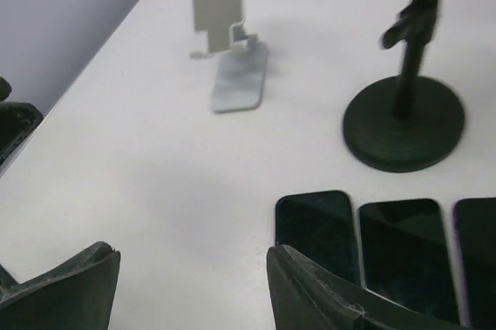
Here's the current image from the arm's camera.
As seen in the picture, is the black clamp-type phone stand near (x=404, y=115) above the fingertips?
yes
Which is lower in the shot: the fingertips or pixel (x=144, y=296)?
pixel (x=144, y=296)
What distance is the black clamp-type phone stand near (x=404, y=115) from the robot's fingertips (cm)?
31.6 cm
